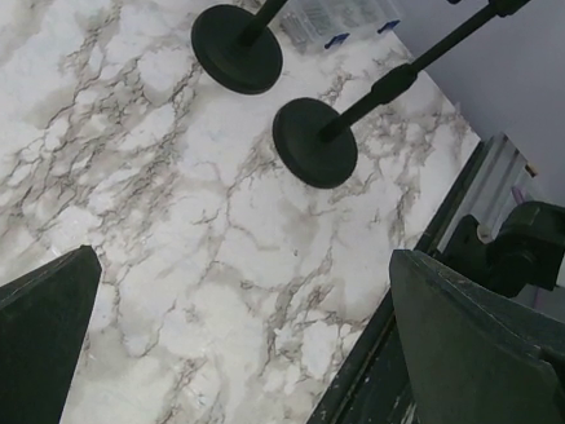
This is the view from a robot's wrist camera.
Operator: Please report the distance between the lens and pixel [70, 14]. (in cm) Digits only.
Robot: 46.2
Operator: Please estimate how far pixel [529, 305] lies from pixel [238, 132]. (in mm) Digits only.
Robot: 462
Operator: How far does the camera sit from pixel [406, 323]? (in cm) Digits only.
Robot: 13.6
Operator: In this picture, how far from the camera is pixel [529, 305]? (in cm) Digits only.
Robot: 68.9
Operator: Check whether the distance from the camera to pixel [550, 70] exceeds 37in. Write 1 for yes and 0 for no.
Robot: 0
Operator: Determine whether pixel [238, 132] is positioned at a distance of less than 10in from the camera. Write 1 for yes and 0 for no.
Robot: 0
